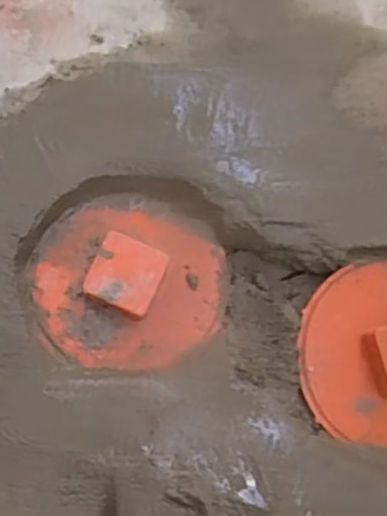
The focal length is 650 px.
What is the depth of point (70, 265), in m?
0.528
